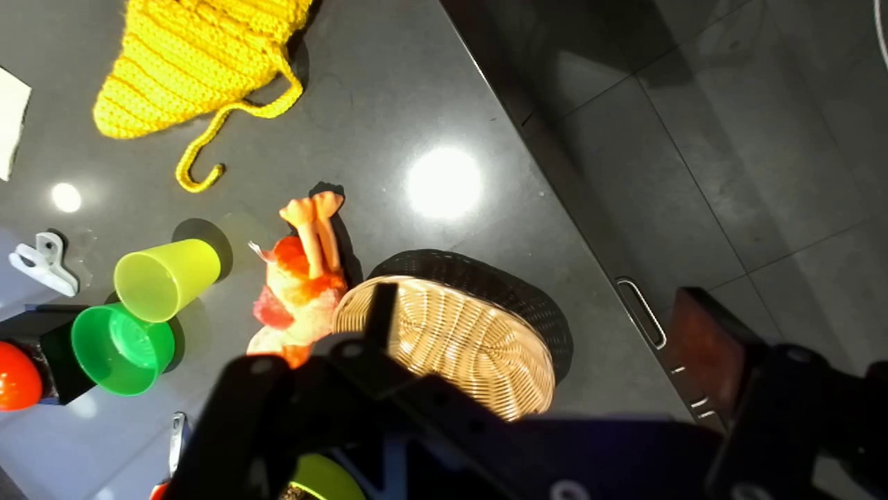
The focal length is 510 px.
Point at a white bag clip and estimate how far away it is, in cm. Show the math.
Position in the image: (50, 270)
Edge pixels: (38, 282), (63, 240)
Span in the image = √((63 - 38)² + (282 - 240)²) = 49 px
Actual span ≈ 6.3 cm
Depth = focal length × actual span / span in the image = 510 × 6.3 / 49 = 65.6 cm
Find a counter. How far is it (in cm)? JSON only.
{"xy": [361, 110], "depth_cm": 48.9}
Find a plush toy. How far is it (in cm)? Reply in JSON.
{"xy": [299, 285], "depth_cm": 48.7}
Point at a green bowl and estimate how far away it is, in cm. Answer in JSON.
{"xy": [115, 361], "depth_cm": 63.7}
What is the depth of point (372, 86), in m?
0.479
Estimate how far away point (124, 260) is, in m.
0.502
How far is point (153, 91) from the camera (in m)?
0.498
